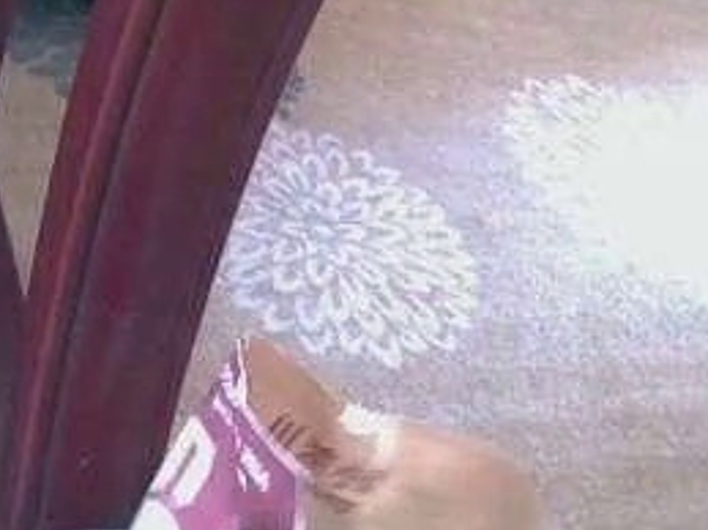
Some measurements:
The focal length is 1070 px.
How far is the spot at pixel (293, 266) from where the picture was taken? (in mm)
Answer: Roughly 979 mm.
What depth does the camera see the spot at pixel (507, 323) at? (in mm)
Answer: Roughly 1049 mm.
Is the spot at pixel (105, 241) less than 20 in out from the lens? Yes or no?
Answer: Yes.
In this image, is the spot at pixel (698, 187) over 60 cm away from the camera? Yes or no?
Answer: Yes.
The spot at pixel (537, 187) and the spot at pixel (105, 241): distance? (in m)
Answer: Roughly 0.912 m.
